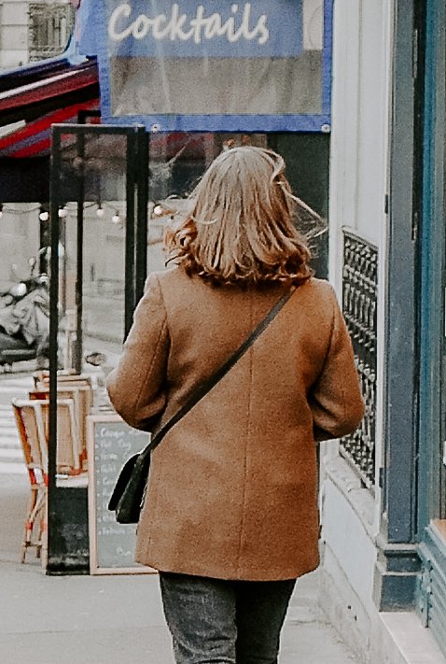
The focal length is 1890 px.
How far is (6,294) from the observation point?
24.8 metres

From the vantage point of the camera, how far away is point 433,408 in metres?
6.81

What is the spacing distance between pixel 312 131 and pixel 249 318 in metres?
5.29

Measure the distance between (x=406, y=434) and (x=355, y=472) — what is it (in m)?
1.36

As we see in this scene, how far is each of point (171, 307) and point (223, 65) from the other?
5.43m

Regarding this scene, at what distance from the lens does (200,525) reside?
428 cm

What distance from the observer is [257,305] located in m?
4.32

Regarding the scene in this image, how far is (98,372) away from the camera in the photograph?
10487mm

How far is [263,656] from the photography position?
4.46m

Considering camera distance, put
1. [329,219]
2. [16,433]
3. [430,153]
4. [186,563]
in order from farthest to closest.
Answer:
1. [16,433]
2. [329,219]
3. [430,153]
4. [186,563]

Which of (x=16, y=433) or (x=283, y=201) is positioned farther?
(x=16, y=433)

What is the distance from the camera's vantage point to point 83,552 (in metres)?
9.82

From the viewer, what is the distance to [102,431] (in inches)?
383

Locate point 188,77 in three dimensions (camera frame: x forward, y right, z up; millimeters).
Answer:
(9567, -170, 1273)

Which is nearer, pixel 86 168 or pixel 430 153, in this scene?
pixel 430 153

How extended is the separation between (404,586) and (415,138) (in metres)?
1.62

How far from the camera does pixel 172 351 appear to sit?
4.31 m

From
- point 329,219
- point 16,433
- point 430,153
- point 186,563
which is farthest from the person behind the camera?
point 16,433

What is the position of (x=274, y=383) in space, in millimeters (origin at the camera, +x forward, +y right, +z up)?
(4321, 118, -117)

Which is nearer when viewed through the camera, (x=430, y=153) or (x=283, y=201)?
(x=283, y=201)

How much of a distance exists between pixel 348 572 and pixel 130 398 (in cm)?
368

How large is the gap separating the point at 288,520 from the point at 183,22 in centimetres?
552

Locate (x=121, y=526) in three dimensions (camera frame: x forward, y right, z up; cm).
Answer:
(990, -53, -101)
